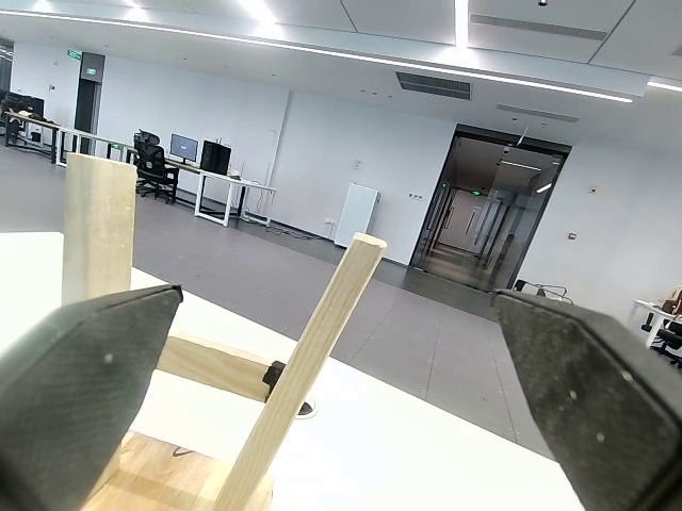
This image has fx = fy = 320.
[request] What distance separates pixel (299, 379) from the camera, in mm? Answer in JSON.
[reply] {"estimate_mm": 183}
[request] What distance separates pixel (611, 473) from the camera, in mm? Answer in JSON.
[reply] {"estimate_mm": 54}
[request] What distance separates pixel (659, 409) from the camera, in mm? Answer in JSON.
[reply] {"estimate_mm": 46}
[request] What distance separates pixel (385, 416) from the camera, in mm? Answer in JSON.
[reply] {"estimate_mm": 406}
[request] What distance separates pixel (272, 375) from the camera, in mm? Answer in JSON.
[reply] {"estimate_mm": 199}
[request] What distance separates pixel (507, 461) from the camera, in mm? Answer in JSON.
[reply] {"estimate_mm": 387}
